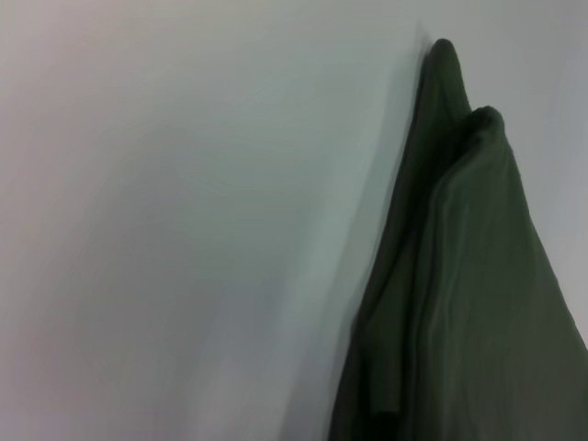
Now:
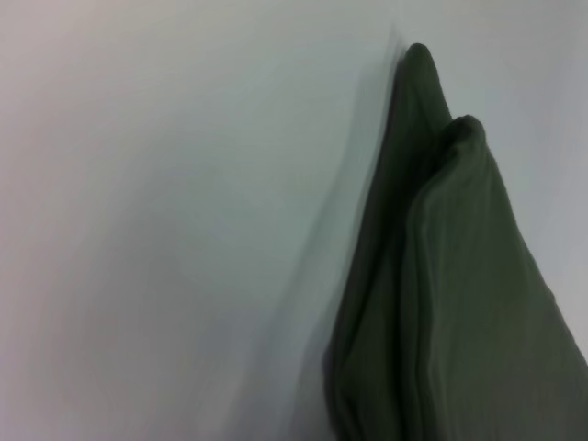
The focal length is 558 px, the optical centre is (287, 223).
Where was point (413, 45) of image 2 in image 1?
[439, 40]
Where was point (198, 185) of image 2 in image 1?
[259, 163]
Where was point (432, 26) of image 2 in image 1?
[453, 22]
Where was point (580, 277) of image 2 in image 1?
[581, 265]
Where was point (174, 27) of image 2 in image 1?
[241, 22]
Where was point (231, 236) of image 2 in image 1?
[285, 210]
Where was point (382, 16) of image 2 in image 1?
[411, 13]
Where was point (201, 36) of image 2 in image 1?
[262, 30]
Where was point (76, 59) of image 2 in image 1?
[167, 50]
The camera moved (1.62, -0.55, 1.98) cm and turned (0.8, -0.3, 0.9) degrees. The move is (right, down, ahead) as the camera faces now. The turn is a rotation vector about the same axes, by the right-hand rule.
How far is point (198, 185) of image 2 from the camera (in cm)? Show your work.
In image 1: (259, 163)
Lens distortion: small
With the camera's turn undone = (259, 163) rotated by (-0.8, 0.3, -0.9) degrees = (261, 171)
Parallax in x = 261 − 198 = 63 px
Pixels from centre = 261 − 287 = -26 px
Depth = (focal length × move right − pixels from centre × move ahead) / parallax = (558 × 1.62 − (-26) × 1.98) / 63 = (903.96 − (-51.48)) / 63 = 955.44 / 63 = 15.2 cm
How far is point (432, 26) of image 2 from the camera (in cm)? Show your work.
In image 1: (453, 22)
Lens distortion: small
With the camera's turn undone = (453, 22) rotated by (-0.8, 0.3, -0.9) degrees = (452, 28)
Parallax in x = 452 − 432 = 20 px
Pixels from centre = 452 − 287 = 165 px
Depth = (focal length × move right − pixels from centre × move ahead) / parallax = (558 × 1.62 − 165 × 1.98) / 20 = (903.96 − 326.7) / 20 = 577.26 / 20 = 28.9 cm
